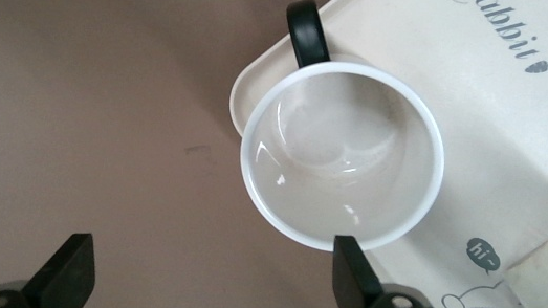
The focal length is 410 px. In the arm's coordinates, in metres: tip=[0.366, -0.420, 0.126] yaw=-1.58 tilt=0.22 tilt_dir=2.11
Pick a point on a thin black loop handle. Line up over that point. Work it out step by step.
Thin black loop handle: pixel (308, 34)
Going straight down, the gripper lands at: (259, 153)
Offset right in the image: about 0.035 m
Offset up in the image: about 0.087 m
Image right, in the arm's axes = (cos(yaw), sin(yaw)) = (cos(-1.58), sin(-1.58)) = (-0.009, -1.000)
Image up, in the arm's axes = (-sin(yaw), cos(yaw)) = (1.000, -0.009)
Move = offset right * image right + offset up * image up = 0.035 * (-0.009, -1.000) + 0.087 * (1.000, -0.009) = (0.087, -0.036) m
Target = tip + move = (0.366, -0.420) + (0.087, -0.036) = (0.453, -0.456) m
Distance to move = sqrt(0.087^2 + (-0.036)^2) = 0.094 m
Already lined up (within 0.02 m)? 0.094 >= 0.02, so no
